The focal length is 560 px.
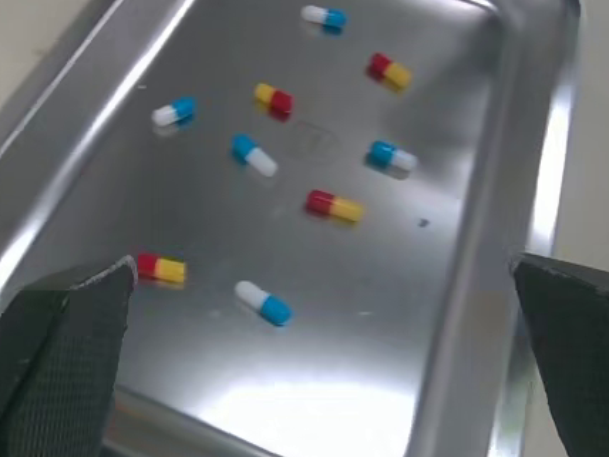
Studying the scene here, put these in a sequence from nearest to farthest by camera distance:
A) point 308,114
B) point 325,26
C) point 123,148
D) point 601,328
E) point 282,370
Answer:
point 601,328 → point 282,370 → point 123,148 → point 308,114 → point 325,26

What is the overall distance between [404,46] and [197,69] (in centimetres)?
10.4

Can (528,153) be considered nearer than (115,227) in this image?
No

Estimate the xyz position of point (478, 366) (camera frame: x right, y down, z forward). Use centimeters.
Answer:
(5.9, 4.7, 19.2)

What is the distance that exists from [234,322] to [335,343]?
37 mm

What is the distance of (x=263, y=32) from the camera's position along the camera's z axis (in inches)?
10.69

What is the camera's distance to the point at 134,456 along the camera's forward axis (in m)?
0.157

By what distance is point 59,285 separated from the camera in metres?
0.077

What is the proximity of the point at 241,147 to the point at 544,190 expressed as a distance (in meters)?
0.122

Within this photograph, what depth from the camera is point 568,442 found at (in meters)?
0.084

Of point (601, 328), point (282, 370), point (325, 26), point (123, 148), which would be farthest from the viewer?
point (325, 26)

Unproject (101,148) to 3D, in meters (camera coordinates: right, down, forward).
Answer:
(-0.084, -0.033, 0.227)

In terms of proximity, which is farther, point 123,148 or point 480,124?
point 480,124

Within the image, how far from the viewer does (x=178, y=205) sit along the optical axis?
0.220 m

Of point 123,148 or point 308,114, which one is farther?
point 308,114

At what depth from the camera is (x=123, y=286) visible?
9.4 cm

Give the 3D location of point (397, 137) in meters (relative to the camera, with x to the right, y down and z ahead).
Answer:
(0.042, -0.041, 0.252)

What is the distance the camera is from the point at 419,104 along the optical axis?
263mm

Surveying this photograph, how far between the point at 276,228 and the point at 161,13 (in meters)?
0.123

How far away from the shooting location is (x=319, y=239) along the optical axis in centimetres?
22.3

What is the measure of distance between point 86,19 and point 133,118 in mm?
45

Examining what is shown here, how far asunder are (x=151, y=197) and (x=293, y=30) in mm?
115

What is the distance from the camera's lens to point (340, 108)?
10.07 inches
